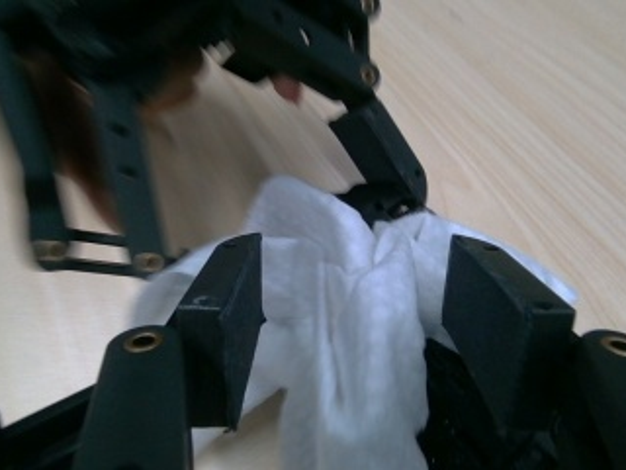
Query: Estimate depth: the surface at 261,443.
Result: Roughly 13.5 cm.
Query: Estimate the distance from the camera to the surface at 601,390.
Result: Roughly 5.5 cm.
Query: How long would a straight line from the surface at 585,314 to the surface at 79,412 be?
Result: Roughly 17.6 cm.
